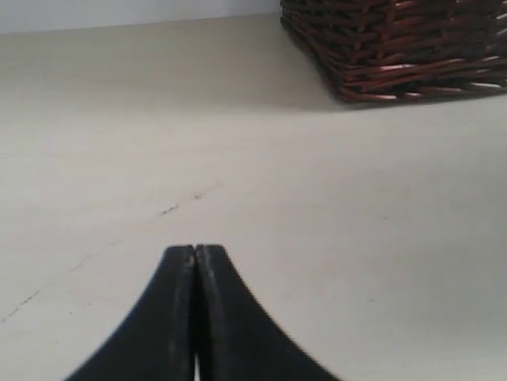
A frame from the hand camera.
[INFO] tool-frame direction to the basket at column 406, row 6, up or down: Up.
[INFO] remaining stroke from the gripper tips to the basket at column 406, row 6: 33.0 centimetres.
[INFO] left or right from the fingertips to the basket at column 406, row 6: Right.
